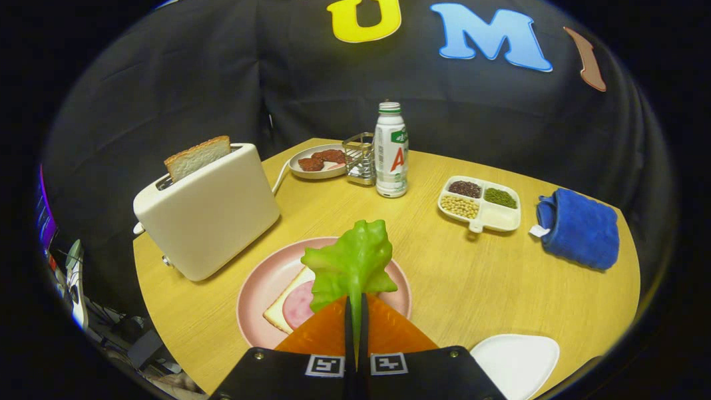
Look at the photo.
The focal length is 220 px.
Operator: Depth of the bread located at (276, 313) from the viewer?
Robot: 7.9 inches
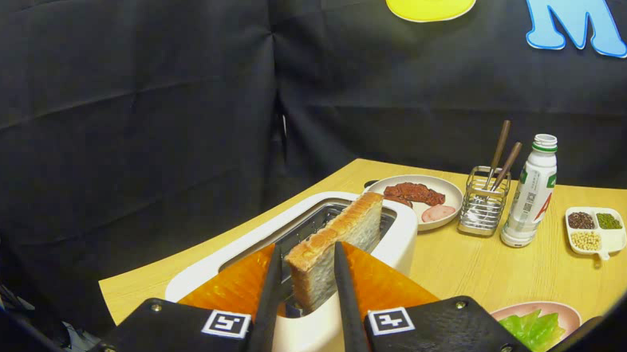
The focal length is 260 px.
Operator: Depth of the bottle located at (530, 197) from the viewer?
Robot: 11.3 inches
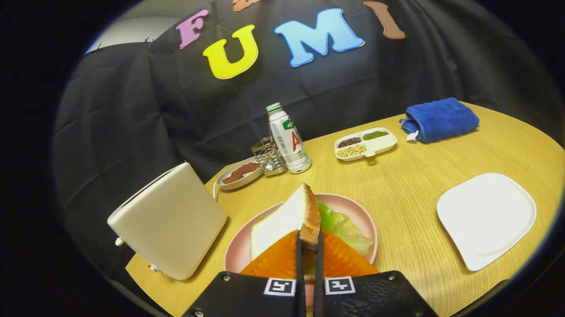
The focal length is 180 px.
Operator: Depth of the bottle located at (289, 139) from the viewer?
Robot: 17.6 inches
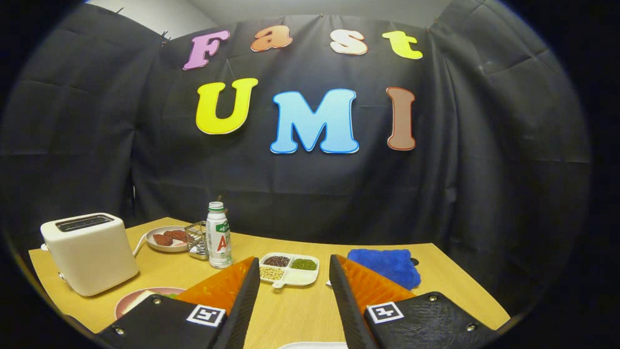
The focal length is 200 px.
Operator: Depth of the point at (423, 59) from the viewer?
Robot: 32.2 inches
